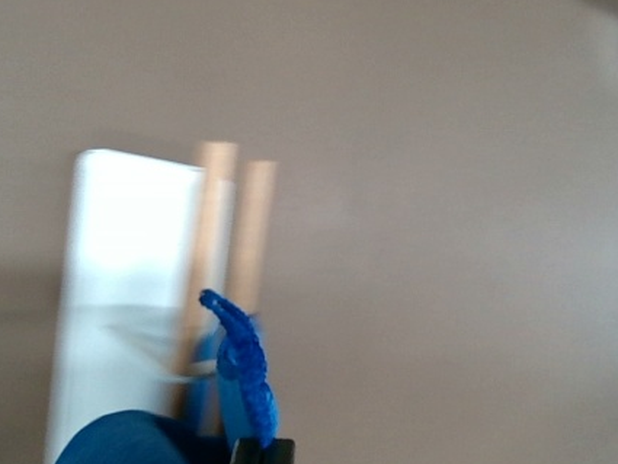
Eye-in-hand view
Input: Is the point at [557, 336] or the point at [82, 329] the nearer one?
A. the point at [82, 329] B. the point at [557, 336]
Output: A.
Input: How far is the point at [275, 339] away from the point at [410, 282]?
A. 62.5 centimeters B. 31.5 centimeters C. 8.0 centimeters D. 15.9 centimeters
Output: D.
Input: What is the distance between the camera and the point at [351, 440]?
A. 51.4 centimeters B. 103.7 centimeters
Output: A.
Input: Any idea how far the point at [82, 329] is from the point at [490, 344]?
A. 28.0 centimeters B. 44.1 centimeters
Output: B.
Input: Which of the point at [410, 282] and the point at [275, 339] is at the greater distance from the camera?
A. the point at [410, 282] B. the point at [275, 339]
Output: A.
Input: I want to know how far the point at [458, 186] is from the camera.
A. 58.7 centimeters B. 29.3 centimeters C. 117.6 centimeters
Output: A.
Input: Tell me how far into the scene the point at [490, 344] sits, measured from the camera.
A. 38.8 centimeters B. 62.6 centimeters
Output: B.
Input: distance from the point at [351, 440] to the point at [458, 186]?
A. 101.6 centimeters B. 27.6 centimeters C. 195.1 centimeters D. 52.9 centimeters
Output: B.
